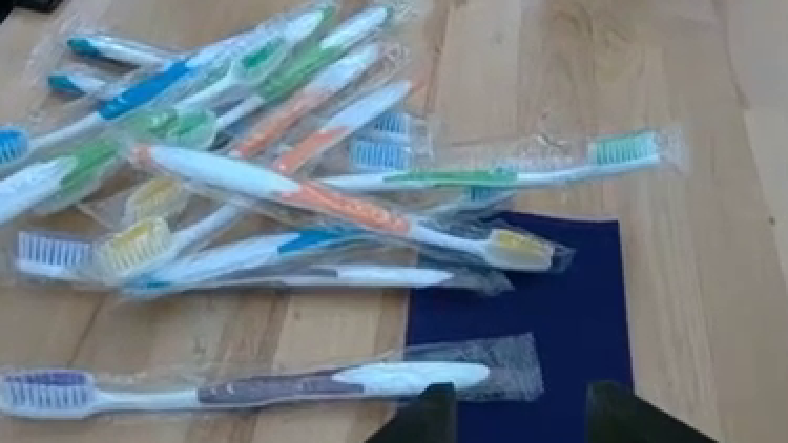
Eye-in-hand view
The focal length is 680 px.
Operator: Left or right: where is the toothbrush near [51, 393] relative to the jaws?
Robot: left
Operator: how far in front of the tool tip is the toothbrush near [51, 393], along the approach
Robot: around 4.5 inches
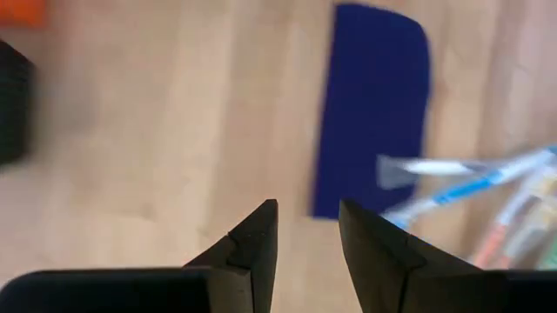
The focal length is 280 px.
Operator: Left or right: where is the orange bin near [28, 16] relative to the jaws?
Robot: left
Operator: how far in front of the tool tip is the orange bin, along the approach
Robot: around 6.0 inches
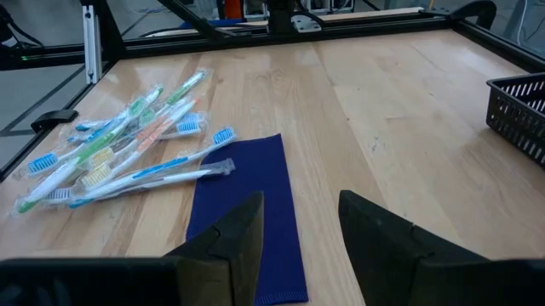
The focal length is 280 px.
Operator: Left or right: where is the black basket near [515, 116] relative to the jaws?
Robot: right
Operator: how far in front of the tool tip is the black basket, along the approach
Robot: around 7.1 inches
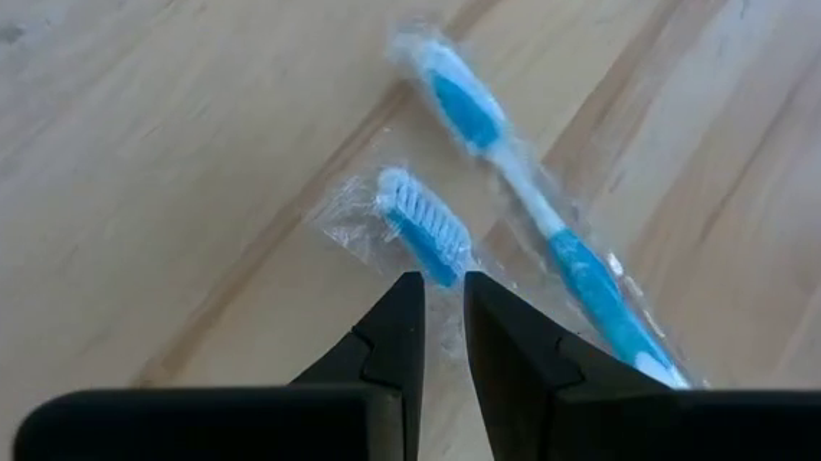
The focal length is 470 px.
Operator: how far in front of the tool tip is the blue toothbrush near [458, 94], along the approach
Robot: around 1.0 inches
